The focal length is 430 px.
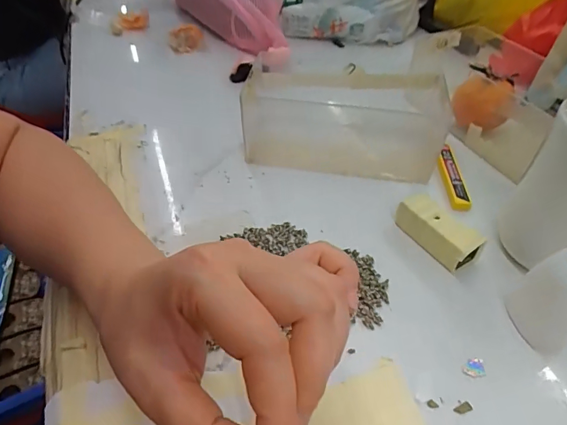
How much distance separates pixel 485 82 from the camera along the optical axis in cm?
42.8

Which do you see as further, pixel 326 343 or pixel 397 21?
pixel 397 21

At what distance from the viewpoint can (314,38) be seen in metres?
0.61

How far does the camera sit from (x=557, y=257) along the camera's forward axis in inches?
10.19

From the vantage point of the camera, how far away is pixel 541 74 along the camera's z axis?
455mm

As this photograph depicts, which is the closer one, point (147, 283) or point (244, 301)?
point (244, 301)

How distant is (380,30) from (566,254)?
43.4 centimetres

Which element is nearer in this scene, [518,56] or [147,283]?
[147,283]

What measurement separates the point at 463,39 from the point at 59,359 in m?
0.50

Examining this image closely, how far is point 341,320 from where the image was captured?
6.63 inches

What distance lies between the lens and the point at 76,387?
0.820 ft

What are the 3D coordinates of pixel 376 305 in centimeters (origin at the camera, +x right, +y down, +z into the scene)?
(6.5, 6.5, 29.7)

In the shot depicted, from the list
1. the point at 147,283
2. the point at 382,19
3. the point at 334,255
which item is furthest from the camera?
the point at 382,19

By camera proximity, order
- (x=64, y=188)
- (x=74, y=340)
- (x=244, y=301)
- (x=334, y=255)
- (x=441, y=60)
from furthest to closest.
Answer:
(x=441, y=60) → (x=64, y=188) → (x=74, y=340) → (x=334, y=255) → (x=244, y=301)

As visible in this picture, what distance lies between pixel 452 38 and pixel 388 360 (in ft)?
1.22

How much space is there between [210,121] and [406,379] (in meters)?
0.53

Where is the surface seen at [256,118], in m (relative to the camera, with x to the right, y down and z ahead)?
(-0.026, -0.091, 0.409)

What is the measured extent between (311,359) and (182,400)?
2.00 inches

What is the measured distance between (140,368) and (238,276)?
53 mm

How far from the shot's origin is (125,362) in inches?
6.74

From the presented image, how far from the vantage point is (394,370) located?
267mm

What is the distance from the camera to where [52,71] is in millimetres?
875

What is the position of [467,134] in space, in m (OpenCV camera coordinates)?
(0.185, -0.079, 0.428)
